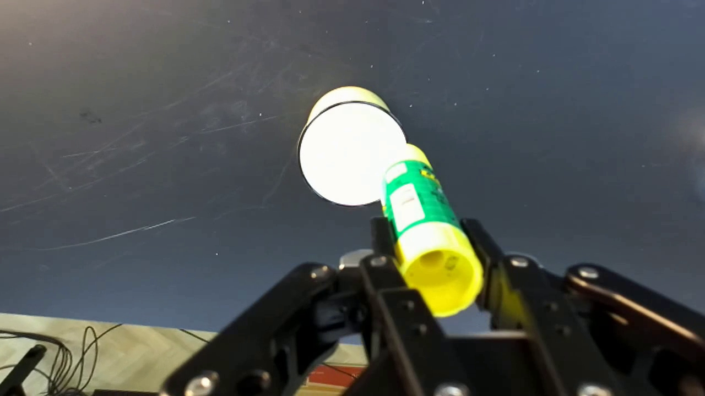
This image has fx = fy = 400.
Give the 3D distance separating pixel (274, 370) and pixel (413, 249). Answer in cm. Tell me briefly.
The straight-line distance between pixel (274, 370) and pixel (413, 249) is 6.7 centimeters.
Give the 3D distance separating pixel (358, 364) and pixel (583, 176). Answer in cm. Tell me briefly.
The straight-line distance between pixel (358, 364) and pixel (583, 176) is 136.6 centimeters.
Give the 3D distance separating pixel (510, 172) and pixel (242, 298). Answer in cm. Tell me briefly.
The straight-line distance between pixel (510, 172) and pixel (242, 298) is 36.1 centimeters.
Is pixel (484, 186) out past 86 centimeters from the camera? True or false?
False.
Hey, which is nearer the camera, pixel (358, 364) or pixel (510, 172)? Tell me briefly.
Of pixel (358, 364) and pixel (510, 172), the shallower in depth is pixel (510, 172).
